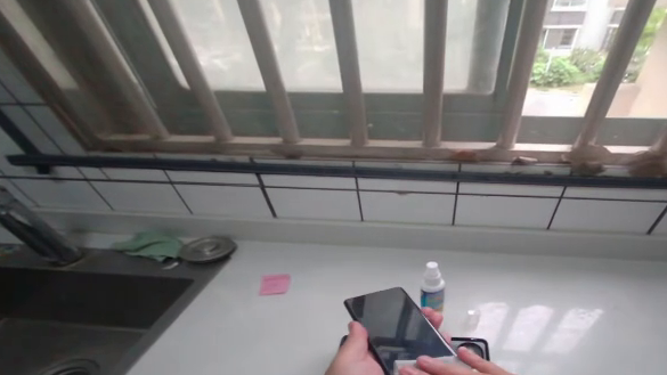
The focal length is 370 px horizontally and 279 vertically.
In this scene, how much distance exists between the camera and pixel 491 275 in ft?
2.095

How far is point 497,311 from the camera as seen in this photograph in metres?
0.728

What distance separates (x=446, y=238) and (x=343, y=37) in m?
0.388

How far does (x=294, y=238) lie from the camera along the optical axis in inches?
25.83

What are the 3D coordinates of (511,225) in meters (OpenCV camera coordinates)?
(0.278, 0.074, 0.532)

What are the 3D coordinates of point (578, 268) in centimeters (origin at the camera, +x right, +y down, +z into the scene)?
(42.1, 18.0, 54.5)

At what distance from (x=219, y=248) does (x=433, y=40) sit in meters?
0.509

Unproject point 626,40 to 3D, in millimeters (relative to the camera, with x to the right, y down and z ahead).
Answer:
(304, -204, 378)

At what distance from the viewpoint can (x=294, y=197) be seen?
0.616 m

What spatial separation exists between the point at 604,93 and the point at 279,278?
1.773 ft

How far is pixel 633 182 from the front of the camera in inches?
17.30

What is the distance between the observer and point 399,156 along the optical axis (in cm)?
52.5

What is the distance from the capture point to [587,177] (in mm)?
455

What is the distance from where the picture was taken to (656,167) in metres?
0.418

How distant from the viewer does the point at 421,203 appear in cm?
55.3
